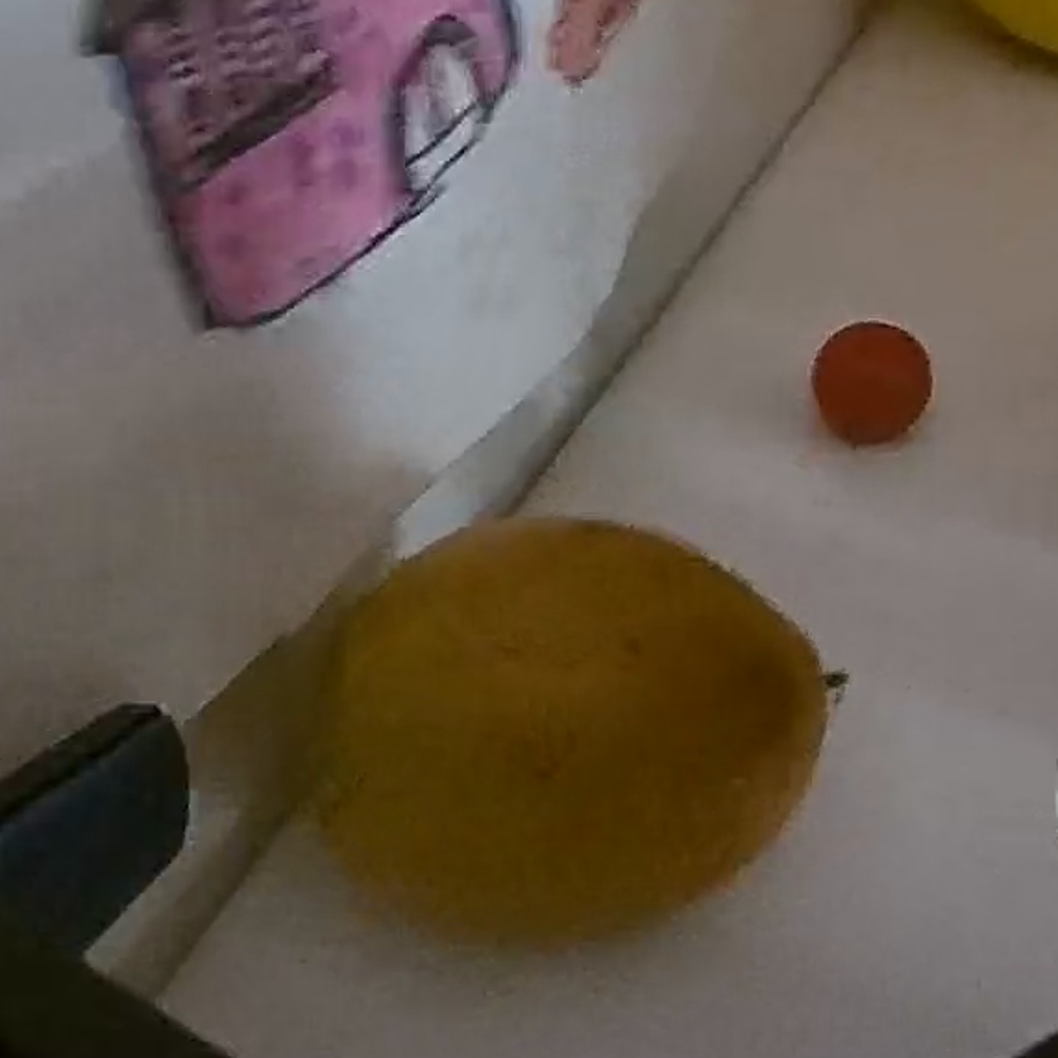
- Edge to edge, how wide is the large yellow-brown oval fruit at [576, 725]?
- 6.1 centimetres or so.
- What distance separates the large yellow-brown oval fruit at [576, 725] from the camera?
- It's 15.5 centimetres away.
